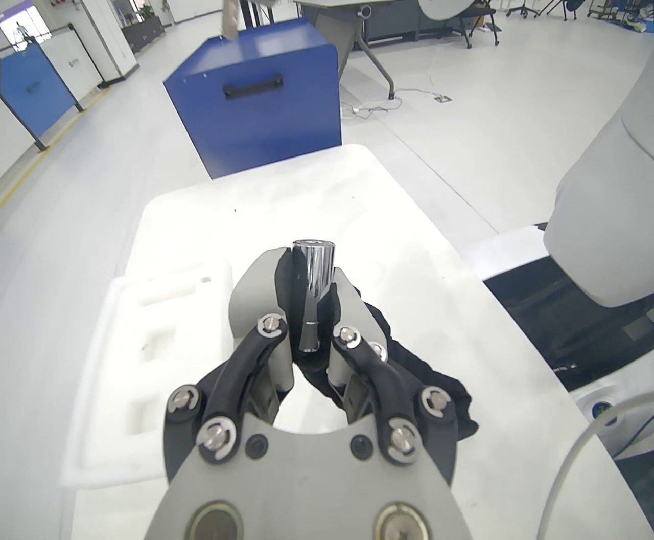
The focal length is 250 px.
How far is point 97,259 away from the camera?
144.9 centimetres

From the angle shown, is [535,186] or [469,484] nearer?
[469,484]

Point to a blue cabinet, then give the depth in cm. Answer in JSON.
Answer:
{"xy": [255, 117], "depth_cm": 60.5}

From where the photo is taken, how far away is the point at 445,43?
3144mm

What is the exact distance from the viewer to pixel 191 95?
1.835ft

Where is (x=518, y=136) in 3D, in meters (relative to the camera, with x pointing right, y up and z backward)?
(1.464, 0.982, -1.638)

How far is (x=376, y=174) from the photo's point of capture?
0.556 m

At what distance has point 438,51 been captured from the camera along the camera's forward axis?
293.6cm

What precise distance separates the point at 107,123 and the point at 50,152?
0.784 m

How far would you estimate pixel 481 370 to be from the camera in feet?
0.940

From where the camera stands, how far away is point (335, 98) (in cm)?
60.3

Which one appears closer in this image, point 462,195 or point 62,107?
point 462,195

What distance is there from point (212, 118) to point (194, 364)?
0.591m

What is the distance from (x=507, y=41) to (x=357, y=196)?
15.518 ft

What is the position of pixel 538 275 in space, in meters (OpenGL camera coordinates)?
(0.619, -0.001, -0.641)

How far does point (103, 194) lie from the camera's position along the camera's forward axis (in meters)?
1.903

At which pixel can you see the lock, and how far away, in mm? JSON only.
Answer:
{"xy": [311, 298], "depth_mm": 106}

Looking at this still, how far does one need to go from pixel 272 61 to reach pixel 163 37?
828.5 centimetres
